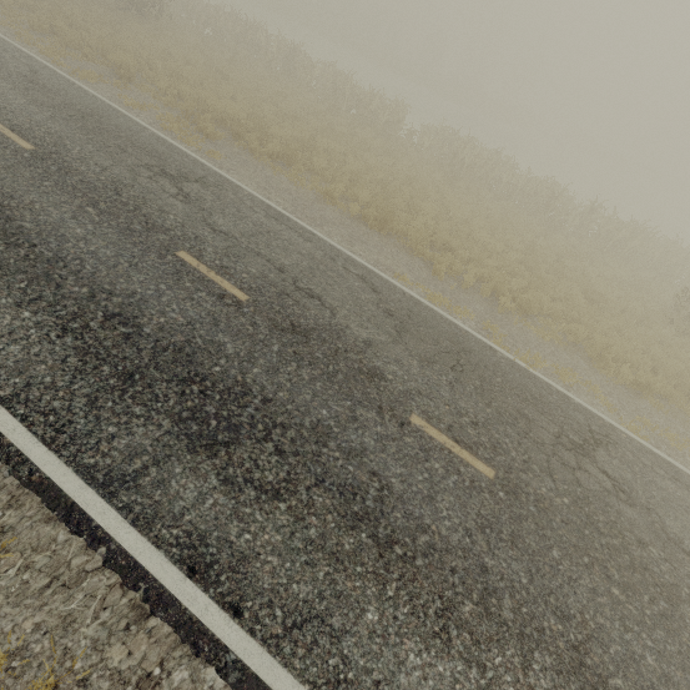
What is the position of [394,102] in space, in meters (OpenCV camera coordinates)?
(2.92, -13.81, 22.74)

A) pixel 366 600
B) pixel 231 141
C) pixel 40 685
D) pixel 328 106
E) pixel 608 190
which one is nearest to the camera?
pixel 40 685

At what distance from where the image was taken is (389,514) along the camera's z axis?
496cm

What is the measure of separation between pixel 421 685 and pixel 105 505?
3.60 meters

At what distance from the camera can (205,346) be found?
19.8 ft

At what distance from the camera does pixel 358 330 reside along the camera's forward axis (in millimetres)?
7513

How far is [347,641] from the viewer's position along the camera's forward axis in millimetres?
3905

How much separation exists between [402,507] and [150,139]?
11112 mm

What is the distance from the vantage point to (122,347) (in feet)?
18.4

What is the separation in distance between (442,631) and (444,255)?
9.50 meters

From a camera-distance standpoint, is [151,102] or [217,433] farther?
[151,102]

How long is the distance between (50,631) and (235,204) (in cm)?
846

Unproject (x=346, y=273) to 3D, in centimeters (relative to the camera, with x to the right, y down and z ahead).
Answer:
(6, -159, 898)

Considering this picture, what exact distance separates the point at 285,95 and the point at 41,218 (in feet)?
51.1

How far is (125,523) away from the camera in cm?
413

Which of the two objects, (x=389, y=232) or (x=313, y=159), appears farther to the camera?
(x=313, y=159)

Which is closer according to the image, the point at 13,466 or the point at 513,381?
the point at 13,466

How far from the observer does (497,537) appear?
5.17 meters

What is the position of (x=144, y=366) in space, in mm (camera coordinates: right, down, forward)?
(-2667, 286, 5492)

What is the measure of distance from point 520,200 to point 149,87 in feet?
54.0

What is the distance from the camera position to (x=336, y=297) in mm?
8080

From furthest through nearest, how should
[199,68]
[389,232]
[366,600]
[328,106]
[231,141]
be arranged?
[328,106], [199,68], [231,141], [389,232], [366,600]

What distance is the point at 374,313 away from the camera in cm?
812
